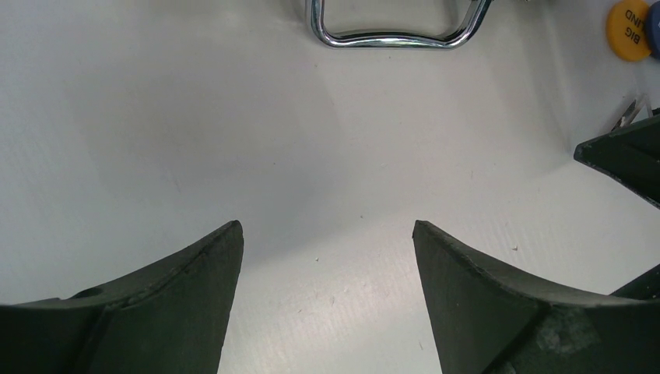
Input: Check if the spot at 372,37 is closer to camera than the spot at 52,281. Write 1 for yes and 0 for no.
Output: 0
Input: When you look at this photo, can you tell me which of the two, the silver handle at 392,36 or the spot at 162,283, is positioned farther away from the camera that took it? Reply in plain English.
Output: The silver handle at 392,36, by depth.
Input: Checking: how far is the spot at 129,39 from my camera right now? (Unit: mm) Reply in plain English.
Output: 177 millimetres, roughly.
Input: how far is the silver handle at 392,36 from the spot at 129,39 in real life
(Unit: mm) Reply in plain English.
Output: They're about 151 millimetres apart.
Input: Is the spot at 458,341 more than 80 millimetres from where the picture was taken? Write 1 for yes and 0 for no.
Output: 1
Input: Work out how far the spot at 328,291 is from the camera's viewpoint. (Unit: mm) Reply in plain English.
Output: It's roughly 203 millimetres from the lens.
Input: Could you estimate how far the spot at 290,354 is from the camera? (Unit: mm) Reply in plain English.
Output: Roughly 196 millimetres.
